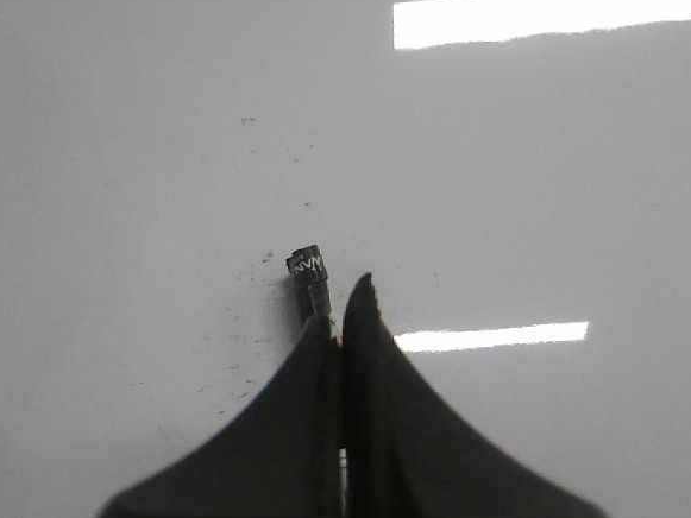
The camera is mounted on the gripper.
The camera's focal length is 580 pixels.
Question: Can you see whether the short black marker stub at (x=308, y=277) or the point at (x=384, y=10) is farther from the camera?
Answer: The point at (x=384, y=10)

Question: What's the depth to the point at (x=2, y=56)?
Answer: 381 mm

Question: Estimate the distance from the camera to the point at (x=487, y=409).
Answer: 337 mm

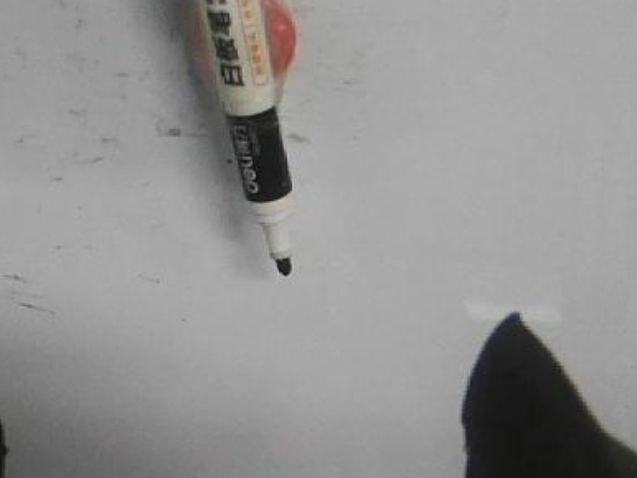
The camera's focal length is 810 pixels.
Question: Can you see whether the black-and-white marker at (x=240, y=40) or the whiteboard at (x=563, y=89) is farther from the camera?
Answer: The whiteboard

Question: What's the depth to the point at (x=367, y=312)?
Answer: 290 mm

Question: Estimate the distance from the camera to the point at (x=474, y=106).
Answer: 251 mm

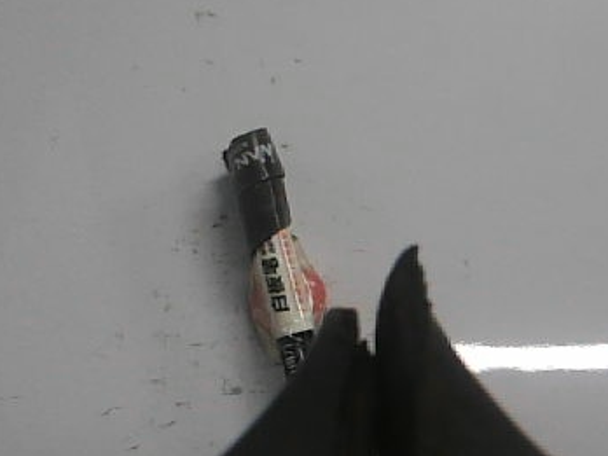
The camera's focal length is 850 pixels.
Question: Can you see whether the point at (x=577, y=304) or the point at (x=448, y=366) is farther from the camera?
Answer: The point at (x=577, y=304)

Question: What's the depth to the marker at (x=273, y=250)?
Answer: 325 mm

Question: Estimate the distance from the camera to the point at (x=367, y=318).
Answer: 347 mm

